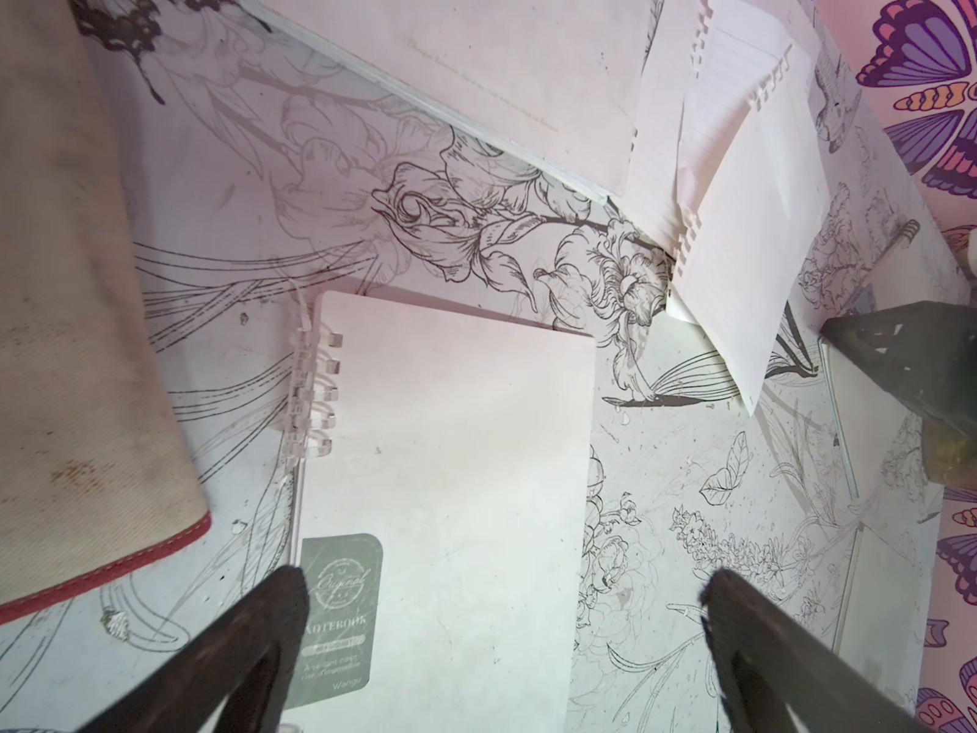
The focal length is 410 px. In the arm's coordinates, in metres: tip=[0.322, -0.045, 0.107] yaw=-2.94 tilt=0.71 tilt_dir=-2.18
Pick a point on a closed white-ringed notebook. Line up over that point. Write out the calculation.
Closed white-ringed notebook: pixel (449, 444)
Where the gripper would land: (391, 486)
Error right in the image ~ 0.026 m
Error up in the image ~ 0.014 m
Image right, in the arm's axes = (cos(yaw), sin(yaw)) = (cos(-2.94), sin(-2.94)) = (-0.980, -0.200)
Image up, in the arm's axes = (-sin(yaw), cos(yaw)) = (0.200, -0.980)
Move = error right * image right + error up * image up = 0.026 * (-0.980, -0.200) + 0.014 * (0.200, -0.980) = (-0.023, -0.019) m
Goal = tip + move = (0.322, -0.045) + (-0.023, -0.019) = (0.299, -0.064) m
Length of the move = sqrt((-0.023)**2 + (-0.019)**2) = 0.030 m
Lined up before the move (within 0.02 m)? 0.030 >= 0.02, so no
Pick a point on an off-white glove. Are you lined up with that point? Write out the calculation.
Off-white glove: pixel (36, 318)
Where the gripper would land: (391, 486)
Error right in the image ~ -0.099 m
Error up in the image ~ 0.062 m
Image right, in the arm's axes = (cos(yaw), sin(yaw)) = (cos(-2.94), sin(-2.94)) = (-0.980, -0.200)
Image up, in the arm's axes = (-sin(yaw), cos(yaw)) = (0.200, -0.980)
Move = error right * image right + error up * image up = -0.099 * (-0.980, -0.200) + 0.062 * (0.200, -0.980) = (0.109, -0.041) m
Goal = tip + move = (0.322, -0.045) + (0.109, -0.041) = (0.431, -0.086) m
Length of the move = sqrt(0.109**2 + (-0.041)**2) = 0.116 m
Lined up (within 0.02 m)? 0.116 >= 0.02, so no
